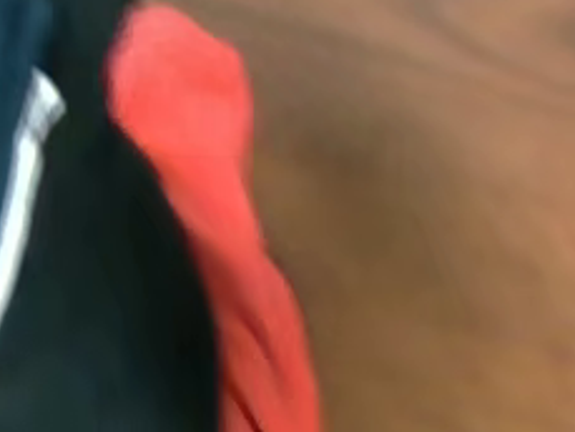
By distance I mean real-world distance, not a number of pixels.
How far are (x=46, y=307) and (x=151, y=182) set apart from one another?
0.245ft

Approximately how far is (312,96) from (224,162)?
6.4 cm

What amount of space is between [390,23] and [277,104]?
7.9 centimetres

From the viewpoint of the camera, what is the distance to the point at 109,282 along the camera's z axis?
1.142 ft

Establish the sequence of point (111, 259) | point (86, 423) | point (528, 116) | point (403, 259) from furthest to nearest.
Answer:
point (528, 116) > point (403, 259) > point (111, 259) > point (86, 423)

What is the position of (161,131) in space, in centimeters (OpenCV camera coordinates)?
(-6.0, -3.9, 38.9)

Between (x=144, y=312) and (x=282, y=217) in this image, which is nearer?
(x=144, y=312)

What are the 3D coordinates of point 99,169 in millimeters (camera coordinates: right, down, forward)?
(-86, -21, 371)

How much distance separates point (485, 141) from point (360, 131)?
6.3 centimetres

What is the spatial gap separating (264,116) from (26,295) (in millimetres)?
146

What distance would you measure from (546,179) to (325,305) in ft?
0.42

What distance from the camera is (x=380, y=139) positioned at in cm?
41.0

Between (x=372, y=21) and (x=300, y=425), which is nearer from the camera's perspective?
(x=300, y=425)

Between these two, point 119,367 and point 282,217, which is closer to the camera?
point 119,367

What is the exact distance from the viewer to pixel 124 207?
0.36m

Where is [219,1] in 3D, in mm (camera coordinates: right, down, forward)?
(-36, -112, 442)

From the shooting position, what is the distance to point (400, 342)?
1.198 feet

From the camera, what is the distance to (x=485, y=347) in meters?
0.37

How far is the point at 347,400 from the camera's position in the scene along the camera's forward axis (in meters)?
0.35

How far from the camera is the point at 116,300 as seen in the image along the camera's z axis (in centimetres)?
34.5

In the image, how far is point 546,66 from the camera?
1.433ft

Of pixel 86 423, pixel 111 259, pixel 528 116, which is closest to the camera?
pixel 86 423

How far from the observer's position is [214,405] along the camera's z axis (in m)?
0.33
